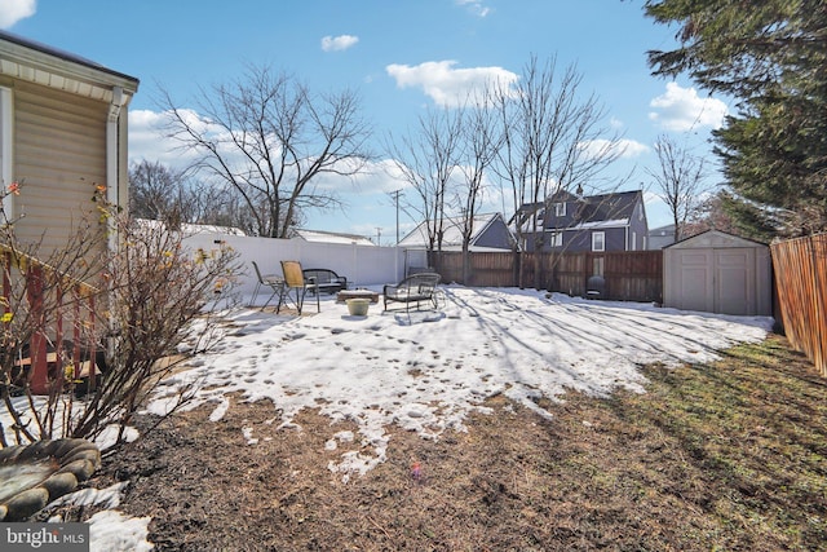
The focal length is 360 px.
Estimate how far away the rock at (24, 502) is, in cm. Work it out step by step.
Endpoints: (0, 519), (48, 492)
Real size ≈ 19.3 cm
Size in the image = √((48 − 0)² + (519 − 492)²) = 55 px
Distance from the camera = focal length × real size ÷ size in the image = 360 × 19.3 ÷ 55 = 126.3 cm
